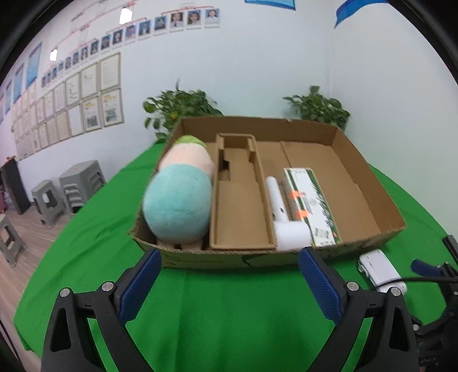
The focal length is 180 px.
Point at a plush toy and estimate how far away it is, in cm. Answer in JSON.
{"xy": [177, 200], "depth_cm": 20.0}
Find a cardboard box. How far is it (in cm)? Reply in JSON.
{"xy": [368, 219], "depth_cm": 29.5}
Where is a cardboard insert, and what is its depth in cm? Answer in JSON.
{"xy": [240, 224], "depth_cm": 23.8}
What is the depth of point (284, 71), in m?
0.983
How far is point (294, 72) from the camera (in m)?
0.978
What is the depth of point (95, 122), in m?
1.134
